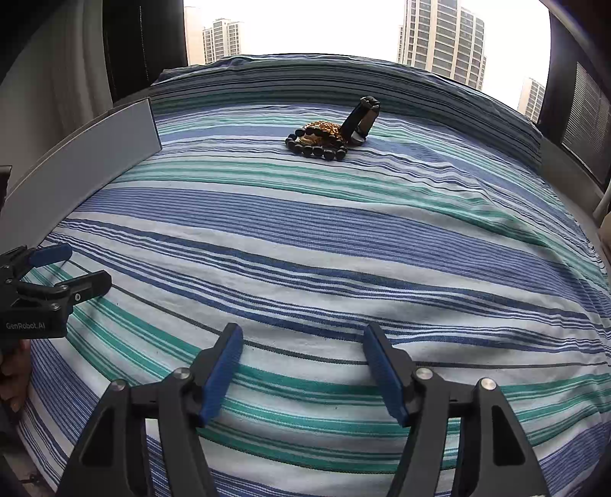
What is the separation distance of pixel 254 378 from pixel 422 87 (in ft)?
2.003

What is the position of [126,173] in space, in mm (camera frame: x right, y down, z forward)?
(-269, -136, 262)

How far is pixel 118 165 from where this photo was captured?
25.0cm

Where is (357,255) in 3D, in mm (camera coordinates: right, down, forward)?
(36, -5, 155)

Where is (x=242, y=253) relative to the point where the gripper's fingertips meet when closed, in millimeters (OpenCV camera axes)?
(-42, -43, 27)

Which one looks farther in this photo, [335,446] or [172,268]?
[172,268]

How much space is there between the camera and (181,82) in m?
0.463

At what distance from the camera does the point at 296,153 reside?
25.9 centimetres

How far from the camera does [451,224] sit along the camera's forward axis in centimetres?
17.9

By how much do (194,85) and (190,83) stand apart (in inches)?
0.65

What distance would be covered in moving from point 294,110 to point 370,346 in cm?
45.8

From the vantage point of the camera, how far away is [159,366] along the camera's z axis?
4.06 inches

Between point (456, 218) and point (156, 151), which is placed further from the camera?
point (156, 151)

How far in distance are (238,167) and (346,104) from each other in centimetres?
38.1

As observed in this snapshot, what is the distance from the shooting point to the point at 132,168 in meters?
0.270

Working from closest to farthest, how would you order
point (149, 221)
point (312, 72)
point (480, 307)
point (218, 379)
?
point (218, 379)
point (480, 307)
point (149, 221)
point (312, 72)

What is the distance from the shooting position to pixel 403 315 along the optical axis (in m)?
0.125

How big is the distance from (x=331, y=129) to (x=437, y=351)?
11.12 inches

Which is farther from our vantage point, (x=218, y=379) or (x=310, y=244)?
(x=310, y=244)

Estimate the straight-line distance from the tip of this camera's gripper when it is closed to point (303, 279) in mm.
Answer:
30

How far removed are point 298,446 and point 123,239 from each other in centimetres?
21.4

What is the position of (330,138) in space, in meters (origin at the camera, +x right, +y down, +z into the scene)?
(0.034, -0.156, 0.266)

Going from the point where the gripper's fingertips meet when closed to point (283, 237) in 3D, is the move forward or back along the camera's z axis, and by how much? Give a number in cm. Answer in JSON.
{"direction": "forward", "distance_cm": 3.6}

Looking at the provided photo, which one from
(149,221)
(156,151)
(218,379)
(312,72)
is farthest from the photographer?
(312,72)

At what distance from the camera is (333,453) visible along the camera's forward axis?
8.0 centimetres

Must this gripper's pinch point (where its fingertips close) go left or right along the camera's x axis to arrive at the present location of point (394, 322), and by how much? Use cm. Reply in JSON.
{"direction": "right", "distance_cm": 5.1}

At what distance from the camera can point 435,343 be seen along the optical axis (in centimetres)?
11.2
